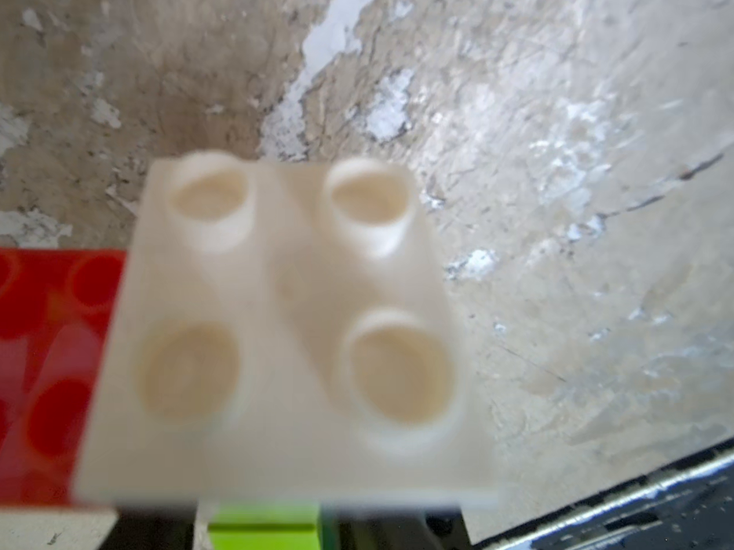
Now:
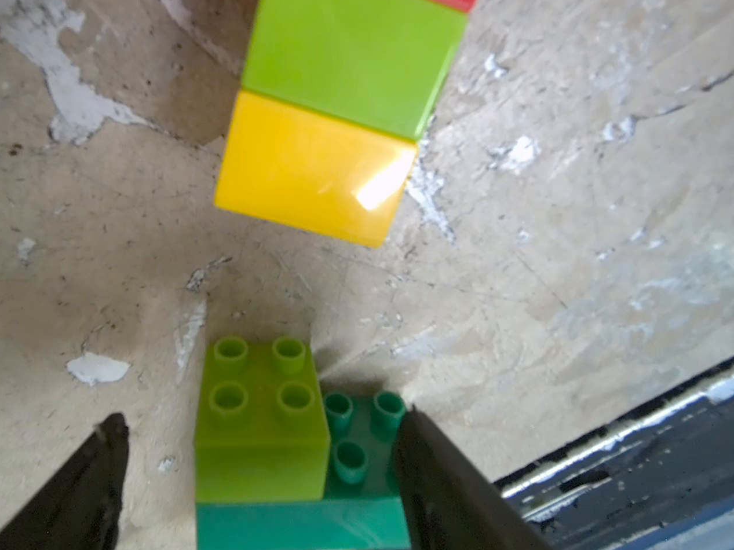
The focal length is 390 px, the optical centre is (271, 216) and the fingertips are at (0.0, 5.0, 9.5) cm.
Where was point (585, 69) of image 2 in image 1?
[531, 184]
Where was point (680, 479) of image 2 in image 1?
out of view
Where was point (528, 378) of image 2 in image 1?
[539, 441]
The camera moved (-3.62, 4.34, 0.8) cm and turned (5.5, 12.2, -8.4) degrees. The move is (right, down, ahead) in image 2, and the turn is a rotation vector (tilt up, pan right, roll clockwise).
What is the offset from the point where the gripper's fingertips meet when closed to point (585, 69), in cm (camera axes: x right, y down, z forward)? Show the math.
Match in image 1: (531, 184)
Lens distortion: small
With the camera's turn undone = (531, 184) rotated by (-5.5, -12.2, 8.4) degrees = (424, 252)
Shift in y = 252 - 69 = 183 px
Pixels from centre = 252 - 216 = 36 px
Depth = (focal length * move down - pixels from centre * move ahead) / shift = (390 * 4.34 - 36 * 0.8) / 183 = (1692.6 - 28.8) / 183 = 1663.8 / 183 = 9.1 cm
Right of the camera ≈ 7.3 cm
Down from the camera ≈ -3.2 cm
From the fingertips = (right, down, depth) - fingertips = (7.3, -3.2, 9.1) - (0.0, 5.0, 9.5) = (7.3, -8.2, -0.4) cm
Between the fingers? no
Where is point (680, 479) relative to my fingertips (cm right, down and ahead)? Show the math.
Match in image 1: out of view, so can't triangulate
Depth by eye ≈ 15.0 cm
Right of the camera ≈ 15.8 cm
Down from the camera ≈ 9.5 cm
From the fingertips = (right, down, depth) - fingertips = (15.8, 9.5, 15.0) - (0.0, 5.0, 9.5) = (15.8, 4.5, 5.5) cm
Between the fingers? no
